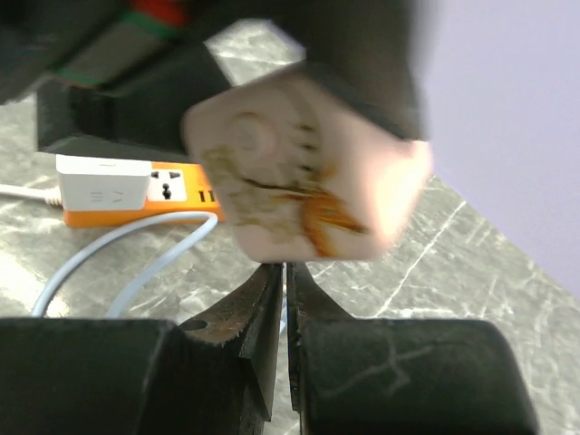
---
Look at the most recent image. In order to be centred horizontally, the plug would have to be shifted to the right.
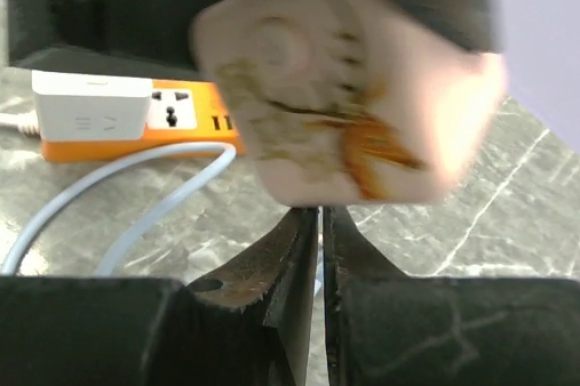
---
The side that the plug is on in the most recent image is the left.
